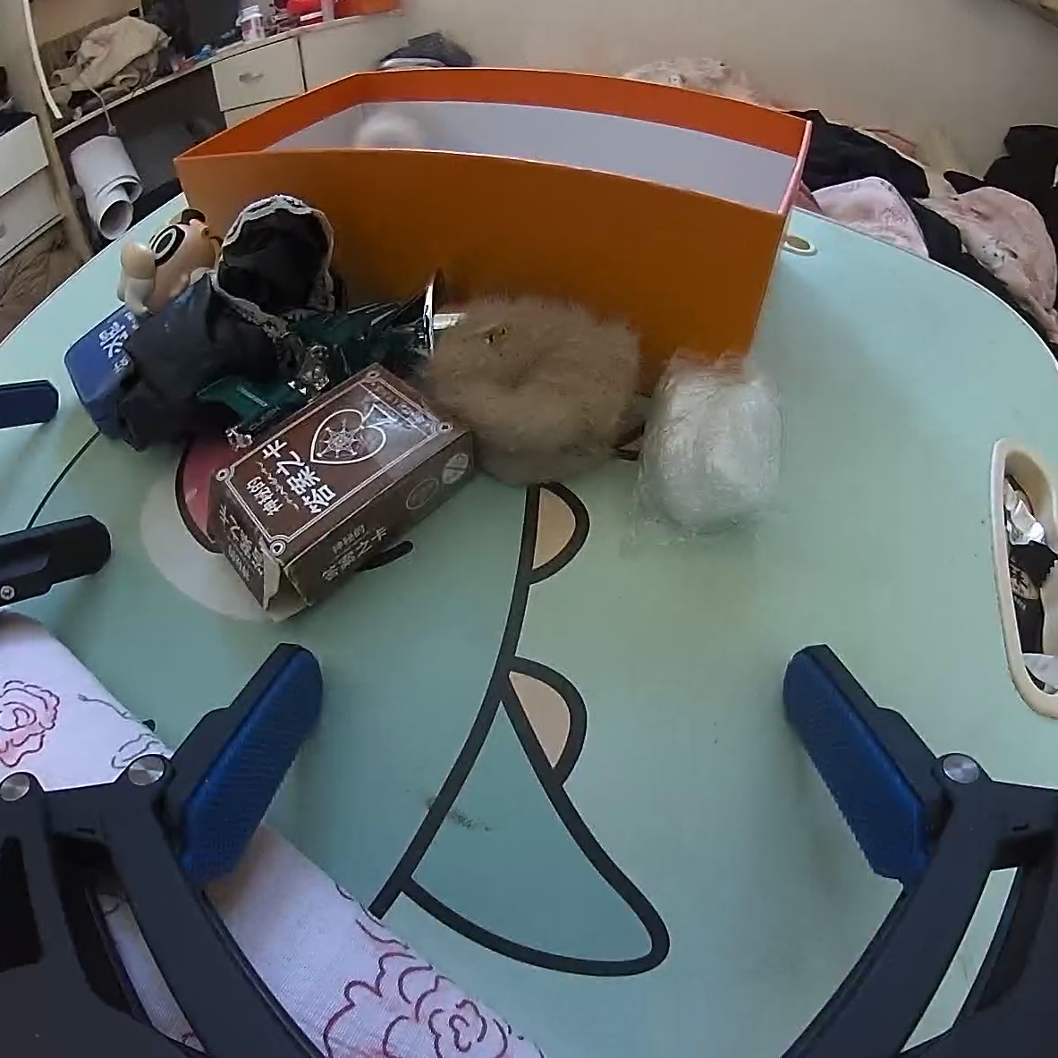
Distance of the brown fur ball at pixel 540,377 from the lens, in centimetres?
roughly 12.8 centimetres
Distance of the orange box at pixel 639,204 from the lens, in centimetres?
roughly 10.8 centimetres
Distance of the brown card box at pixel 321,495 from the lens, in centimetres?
roughly 11.5 centimetres
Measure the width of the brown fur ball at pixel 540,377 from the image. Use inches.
roughly 2.0 inches
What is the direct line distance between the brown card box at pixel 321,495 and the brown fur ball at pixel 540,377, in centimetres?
roughly 5.7 centimetres
